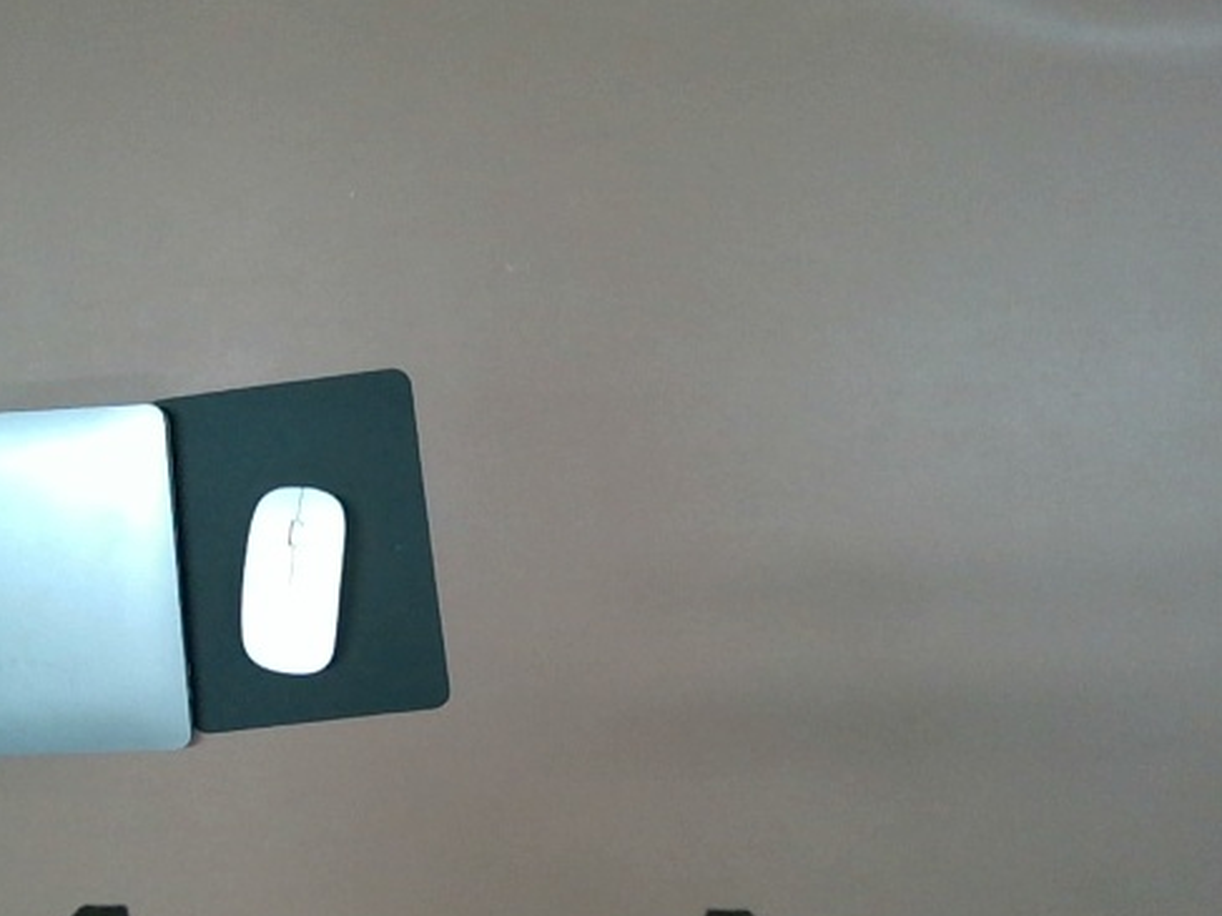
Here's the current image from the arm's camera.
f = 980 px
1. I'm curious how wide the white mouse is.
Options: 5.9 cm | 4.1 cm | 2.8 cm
5.9 cm
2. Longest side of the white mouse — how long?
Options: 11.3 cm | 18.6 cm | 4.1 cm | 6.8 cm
11.3 cm
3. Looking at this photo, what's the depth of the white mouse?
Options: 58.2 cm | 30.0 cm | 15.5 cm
58.2 cm
